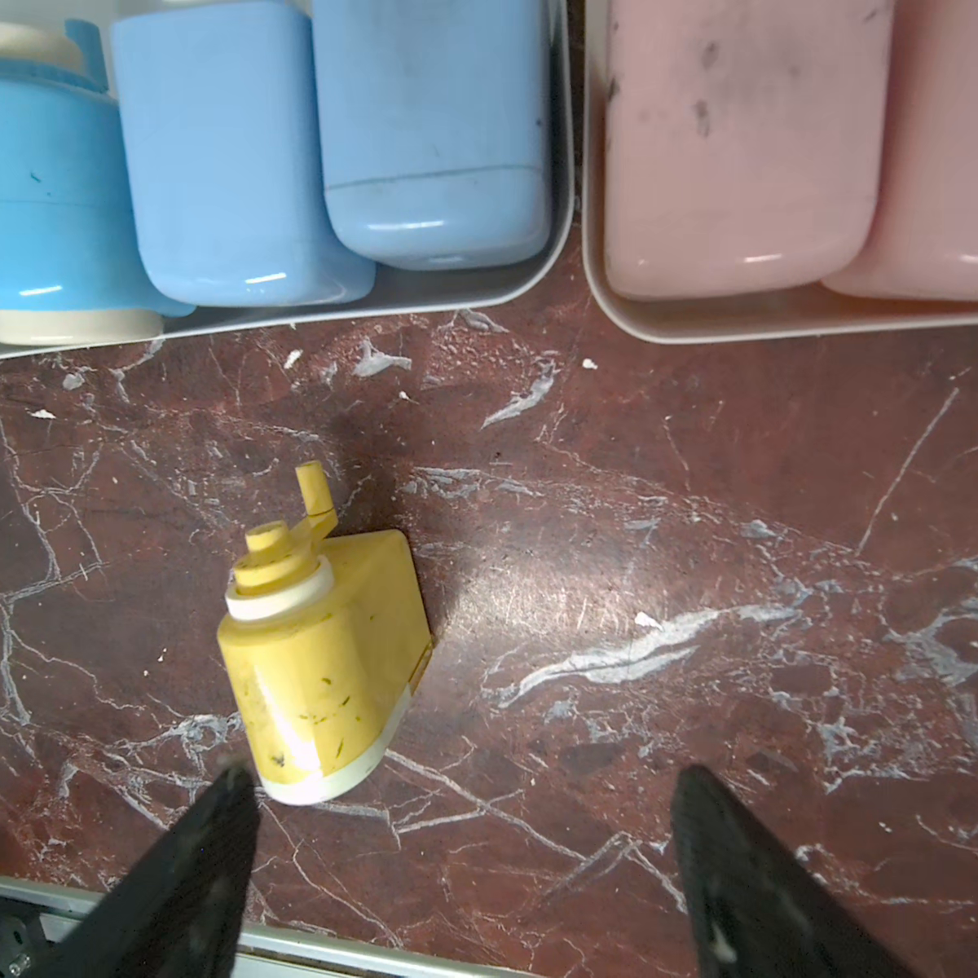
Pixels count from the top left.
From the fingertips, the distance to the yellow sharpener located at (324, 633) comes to 91 millimetres.
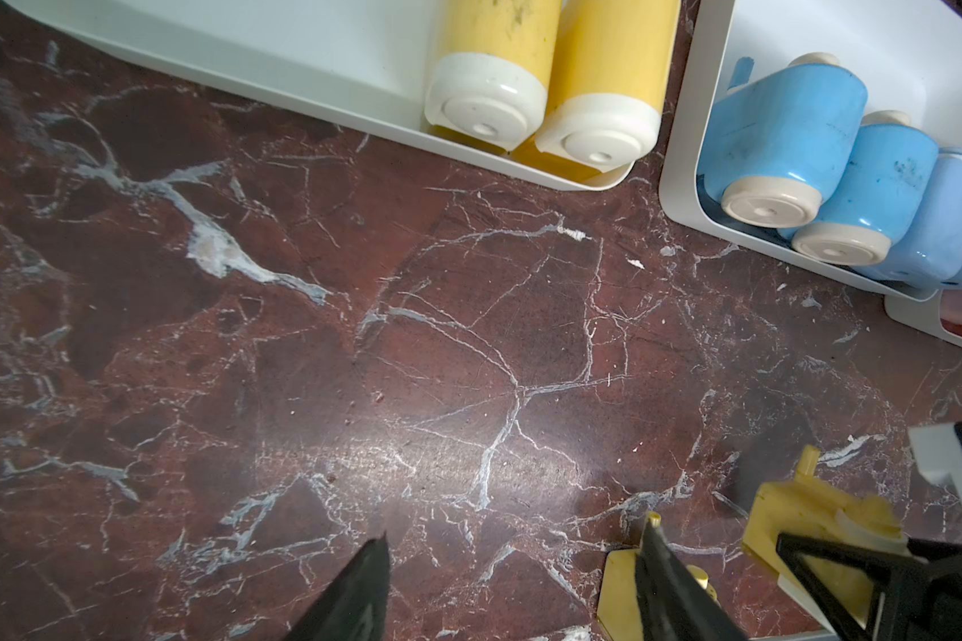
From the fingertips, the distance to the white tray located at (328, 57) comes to 227 millimetres.
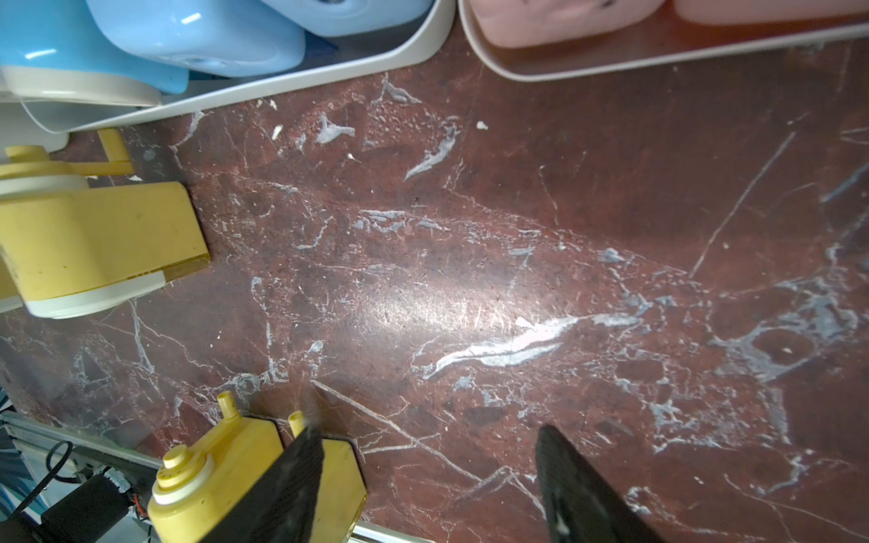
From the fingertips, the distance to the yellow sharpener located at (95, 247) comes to 212 millimetres.
